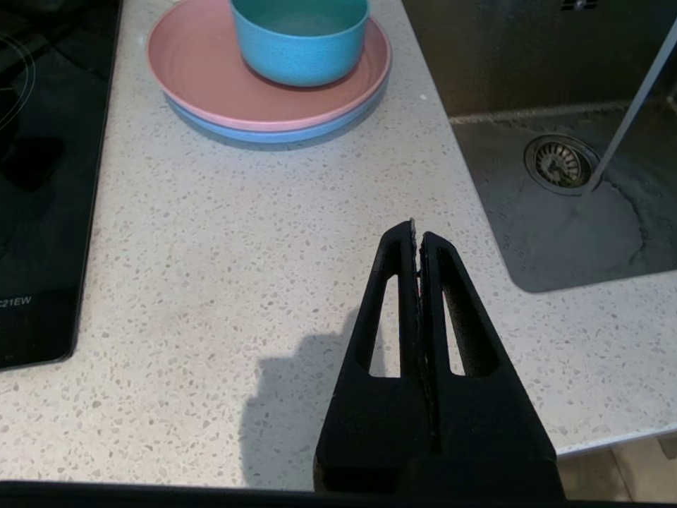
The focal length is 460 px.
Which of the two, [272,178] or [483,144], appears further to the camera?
[483,144]

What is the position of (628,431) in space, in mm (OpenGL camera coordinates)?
(155, -95, -233)

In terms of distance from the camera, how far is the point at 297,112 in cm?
35.8

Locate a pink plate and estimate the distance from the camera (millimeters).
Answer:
(199,64), 377 millimeters

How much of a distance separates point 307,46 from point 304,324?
202 mm

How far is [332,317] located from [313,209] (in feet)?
0.262

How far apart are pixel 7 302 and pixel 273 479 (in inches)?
7.17

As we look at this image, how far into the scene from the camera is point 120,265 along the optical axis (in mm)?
288

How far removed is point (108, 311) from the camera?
0.271 meters

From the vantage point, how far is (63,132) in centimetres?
34.8

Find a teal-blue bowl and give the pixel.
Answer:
(300,38)

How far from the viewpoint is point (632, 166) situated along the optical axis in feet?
2.062

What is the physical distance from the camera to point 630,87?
2.205 feet

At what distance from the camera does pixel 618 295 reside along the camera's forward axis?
0.279m

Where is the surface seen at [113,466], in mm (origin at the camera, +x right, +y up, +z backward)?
(-107, -102, -227)

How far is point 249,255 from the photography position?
29.1cm

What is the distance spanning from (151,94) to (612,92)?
65.3cm

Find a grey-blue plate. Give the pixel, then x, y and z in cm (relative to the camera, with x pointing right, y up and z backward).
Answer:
(268, 136), at (-4.8, 8.2, -33.0)

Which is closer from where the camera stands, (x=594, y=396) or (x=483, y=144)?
(x=594, y=396)
